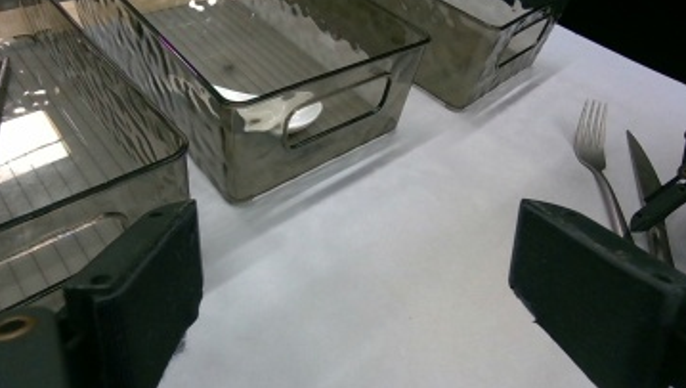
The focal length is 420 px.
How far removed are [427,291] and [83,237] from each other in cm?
18.7

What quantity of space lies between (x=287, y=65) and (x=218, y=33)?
7.8 centimetres

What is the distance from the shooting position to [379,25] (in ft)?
0.967

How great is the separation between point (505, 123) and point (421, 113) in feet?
0.245

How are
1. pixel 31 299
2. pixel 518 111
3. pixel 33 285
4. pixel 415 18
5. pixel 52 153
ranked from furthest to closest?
pixel 518 111 → pixel 415 18 → pixel 52 153 → pixel 33 285 → pixel 31 299

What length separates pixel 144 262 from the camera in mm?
68

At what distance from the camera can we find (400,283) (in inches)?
9.12

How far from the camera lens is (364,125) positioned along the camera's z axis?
0.284 meters

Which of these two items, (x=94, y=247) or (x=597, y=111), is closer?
(x=94, y=247)

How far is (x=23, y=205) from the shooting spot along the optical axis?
21.8 centimetres

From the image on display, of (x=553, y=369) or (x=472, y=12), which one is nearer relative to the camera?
(x=553, y=369)

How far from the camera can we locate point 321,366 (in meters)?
0.193

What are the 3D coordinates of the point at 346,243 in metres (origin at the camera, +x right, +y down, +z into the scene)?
(0.002, 0.029, 0.243)

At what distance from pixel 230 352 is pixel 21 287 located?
106 mm

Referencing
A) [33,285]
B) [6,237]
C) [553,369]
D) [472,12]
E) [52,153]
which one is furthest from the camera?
[472,12]

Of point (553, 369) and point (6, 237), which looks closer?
point (6, 237)

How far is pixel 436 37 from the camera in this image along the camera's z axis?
1.087 ft

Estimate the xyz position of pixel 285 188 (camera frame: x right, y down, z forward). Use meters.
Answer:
(-0.037, -0.004, 0.263)

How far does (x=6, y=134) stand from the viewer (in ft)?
0.816

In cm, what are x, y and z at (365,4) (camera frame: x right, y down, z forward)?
(1.6, -13.6, 29.6)

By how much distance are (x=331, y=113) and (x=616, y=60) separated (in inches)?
14.74

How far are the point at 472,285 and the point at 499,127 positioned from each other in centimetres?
16.6

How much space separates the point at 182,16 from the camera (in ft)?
1.260
